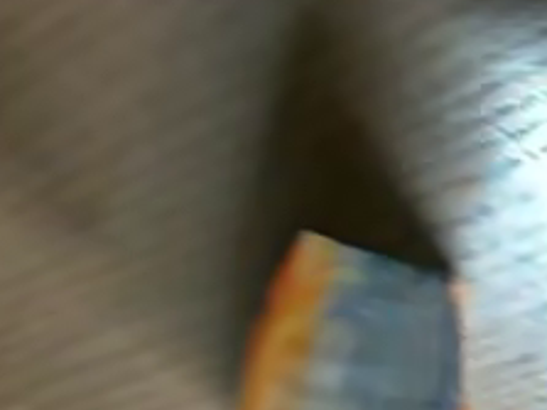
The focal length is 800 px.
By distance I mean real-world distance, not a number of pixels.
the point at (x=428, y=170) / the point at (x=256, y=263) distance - 3.1cm.
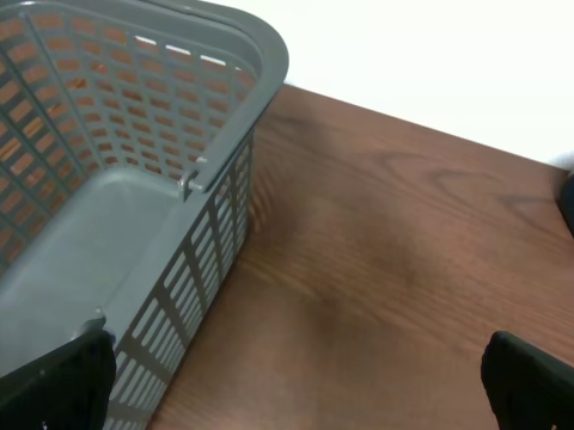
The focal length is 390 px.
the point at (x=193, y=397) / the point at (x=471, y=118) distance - 55.6cm.
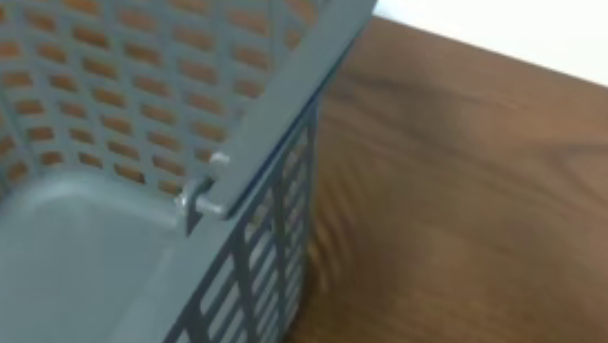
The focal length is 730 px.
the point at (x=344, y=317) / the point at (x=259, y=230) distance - 22.6cm.
